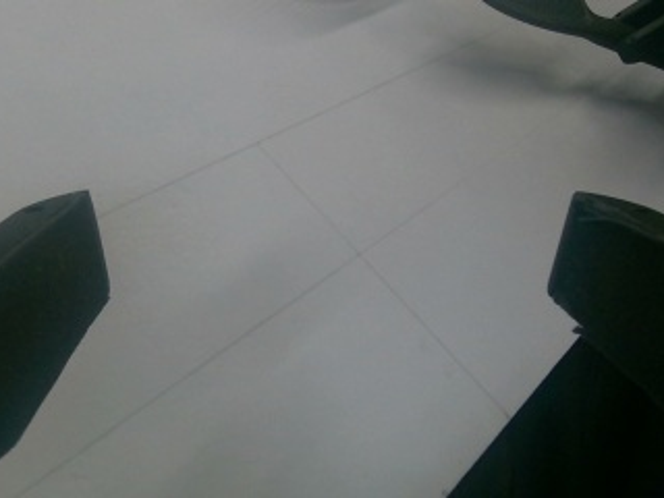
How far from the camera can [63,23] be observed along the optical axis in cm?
28.1

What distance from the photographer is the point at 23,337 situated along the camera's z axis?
0.062 meters

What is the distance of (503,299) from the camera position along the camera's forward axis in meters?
0.256

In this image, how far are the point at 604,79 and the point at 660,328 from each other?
0.409m

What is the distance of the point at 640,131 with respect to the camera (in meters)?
0.373

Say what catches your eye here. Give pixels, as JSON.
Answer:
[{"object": "comb", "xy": [563, 17]}]

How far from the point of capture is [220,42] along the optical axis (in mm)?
308

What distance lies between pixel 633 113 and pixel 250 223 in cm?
33.8

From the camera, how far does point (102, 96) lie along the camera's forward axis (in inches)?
10.19

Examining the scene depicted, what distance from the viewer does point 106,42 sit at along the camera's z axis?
0.282 meters

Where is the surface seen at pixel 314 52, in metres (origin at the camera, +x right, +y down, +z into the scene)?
(-0.013, -0.142, 0.326)

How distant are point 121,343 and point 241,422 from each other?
2.48 inches

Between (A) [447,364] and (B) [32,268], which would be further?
(A) [447,364]

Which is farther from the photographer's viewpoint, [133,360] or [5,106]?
[5,106]

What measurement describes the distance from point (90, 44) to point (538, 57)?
1.149ft

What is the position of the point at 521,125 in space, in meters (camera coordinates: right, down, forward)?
(0.138, -0.090, 0.339)

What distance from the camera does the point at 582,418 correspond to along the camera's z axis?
0.755ft

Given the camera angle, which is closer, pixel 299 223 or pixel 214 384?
pixel 214 384
